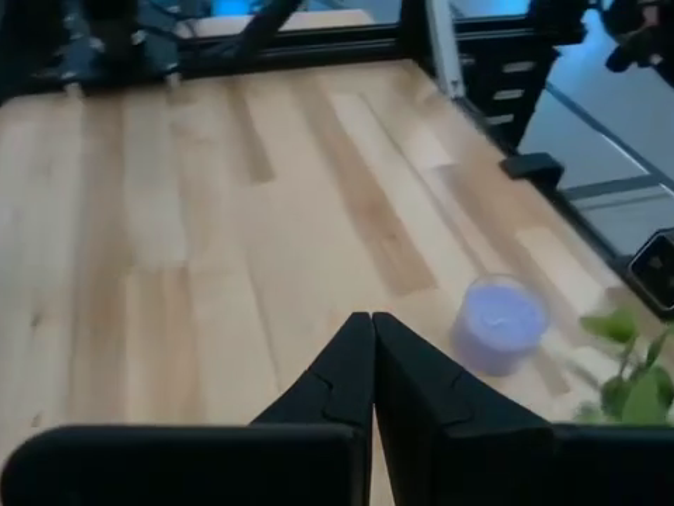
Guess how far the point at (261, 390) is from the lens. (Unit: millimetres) 276
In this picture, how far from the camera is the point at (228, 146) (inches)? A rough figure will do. 18
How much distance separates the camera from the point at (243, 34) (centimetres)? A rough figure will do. 55
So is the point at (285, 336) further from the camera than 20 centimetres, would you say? yes
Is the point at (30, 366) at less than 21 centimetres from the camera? no
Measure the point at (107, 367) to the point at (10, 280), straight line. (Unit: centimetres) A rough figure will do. 12
